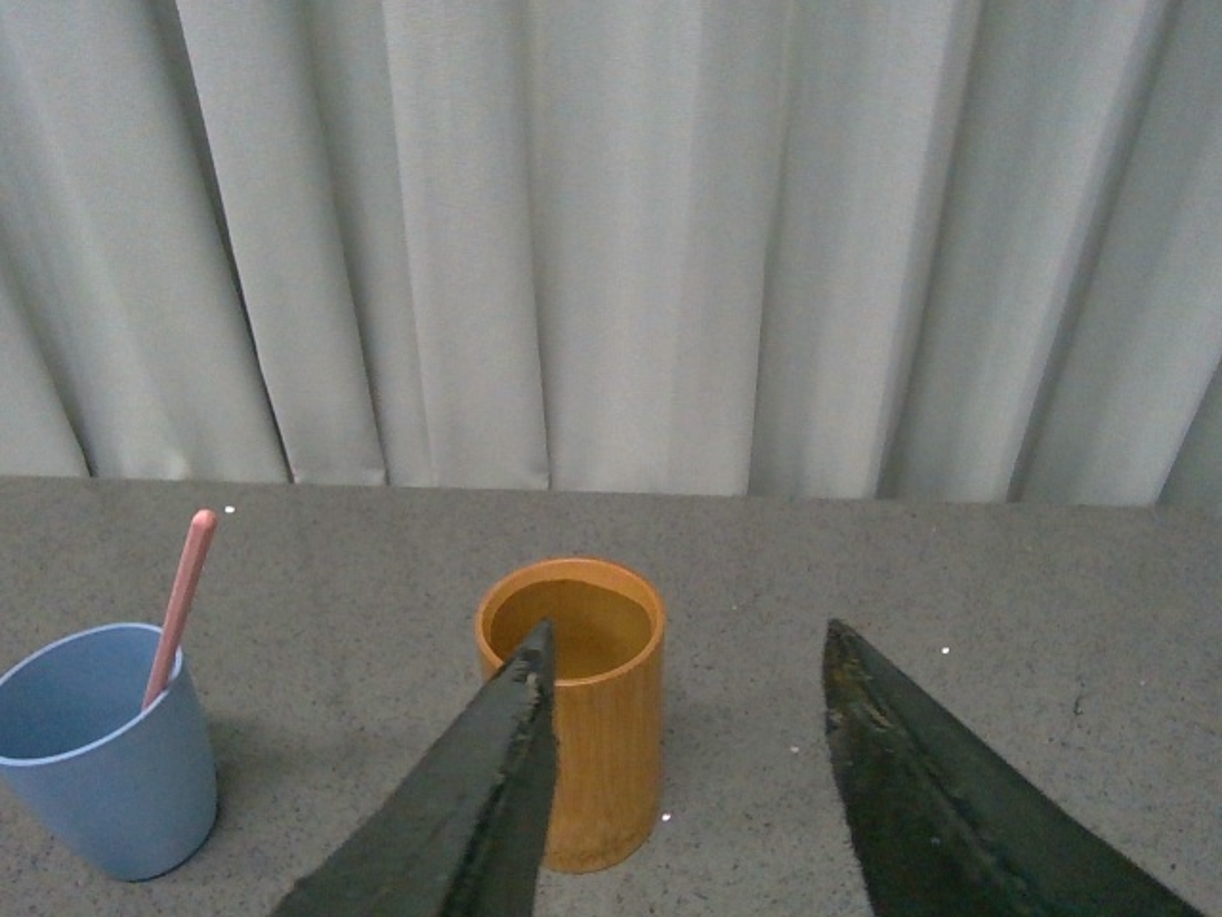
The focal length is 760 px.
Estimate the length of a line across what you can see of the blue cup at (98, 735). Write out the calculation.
Physical span ≈ 11.5 cm
Opposite edges: (67, 639), (146, 878)
Apparent span = √((146 − 67)² + (878 − 639)²) = 252 px
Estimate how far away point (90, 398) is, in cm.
63.2
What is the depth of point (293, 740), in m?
0.417
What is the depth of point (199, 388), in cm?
59.7
